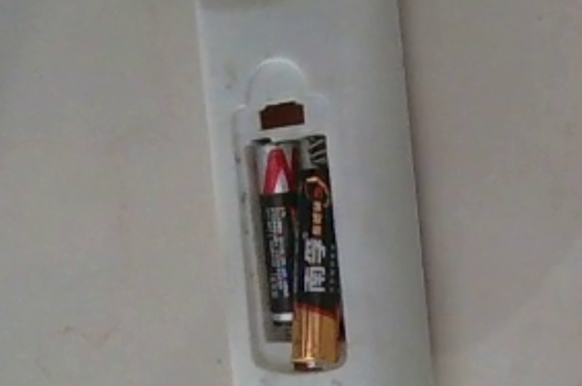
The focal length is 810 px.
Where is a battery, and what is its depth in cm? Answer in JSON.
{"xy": [315, 341], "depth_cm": 18.1}
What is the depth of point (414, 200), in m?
0.19
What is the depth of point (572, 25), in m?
0.17
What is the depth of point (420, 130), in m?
0.19
